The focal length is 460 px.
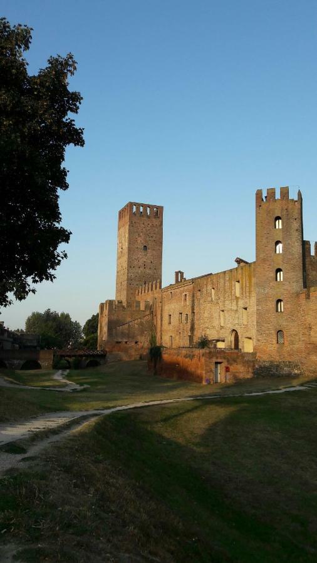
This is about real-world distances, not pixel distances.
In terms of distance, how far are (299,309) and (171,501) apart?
75.2ft

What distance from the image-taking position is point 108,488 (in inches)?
346

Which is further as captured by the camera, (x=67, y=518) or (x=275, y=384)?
(x=275, y=384)

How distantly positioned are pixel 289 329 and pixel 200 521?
75.8 ft

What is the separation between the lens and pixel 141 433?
15750 mm

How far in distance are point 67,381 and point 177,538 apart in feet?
98.8

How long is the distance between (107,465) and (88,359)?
47.0 metres

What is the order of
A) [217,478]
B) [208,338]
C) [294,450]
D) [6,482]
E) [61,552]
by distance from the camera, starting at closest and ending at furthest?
1. [61,552]
2. [6,482]
3. [217,478]
4. [294,450]
5. [208,338]

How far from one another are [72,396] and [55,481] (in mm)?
17650

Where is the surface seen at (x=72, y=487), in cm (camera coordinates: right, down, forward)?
(-148, 354, 788)

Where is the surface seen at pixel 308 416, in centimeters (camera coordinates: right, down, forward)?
(658, 592, 2017)

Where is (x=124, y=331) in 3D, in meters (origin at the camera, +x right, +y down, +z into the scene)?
(-4.21, 6.25, 57.78)

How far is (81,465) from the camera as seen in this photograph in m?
9.31

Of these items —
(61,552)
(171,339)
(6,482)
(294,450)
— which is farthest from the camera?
(171,339)

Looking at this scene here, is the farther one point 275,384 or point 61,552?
point 275,384

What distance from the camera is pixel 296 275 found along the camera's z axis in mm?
32188

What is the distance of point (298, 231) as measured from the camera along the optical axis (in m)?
32.6

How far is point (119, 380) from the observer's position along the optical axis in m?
36.8

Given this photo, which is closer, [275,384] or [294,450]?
[294,450]

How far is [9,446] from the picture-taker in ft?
31.1

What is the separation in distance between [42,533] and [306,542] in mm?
6957

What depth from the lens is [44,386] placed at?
31.9 m

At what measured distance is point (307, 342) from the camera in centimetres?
3006
